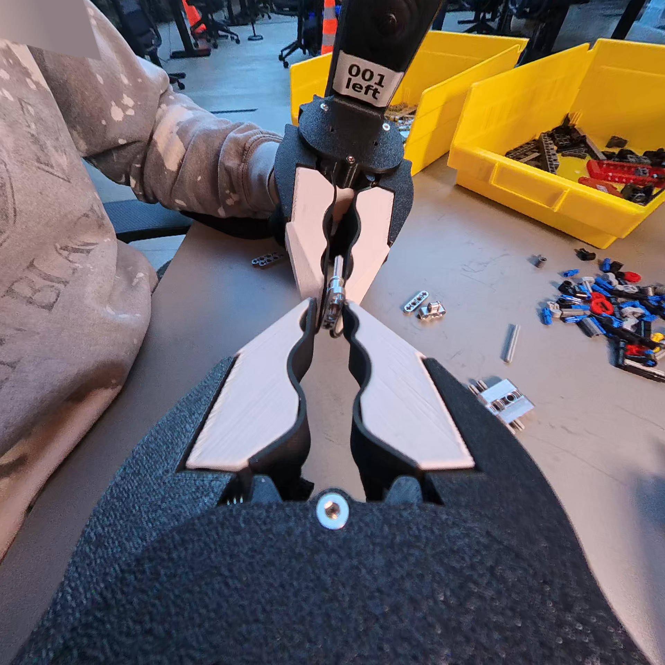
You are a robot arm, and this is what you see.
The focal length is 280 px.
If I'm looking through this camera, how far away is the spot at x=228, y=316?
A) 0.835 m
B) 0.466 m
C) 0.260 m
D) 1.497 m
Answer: C
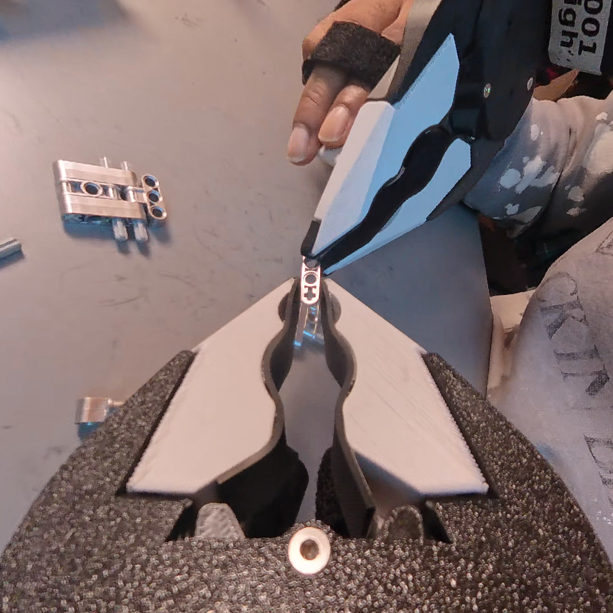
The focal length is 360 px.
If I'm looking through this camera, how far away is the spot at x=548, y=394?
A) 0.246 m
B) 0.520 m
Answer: A
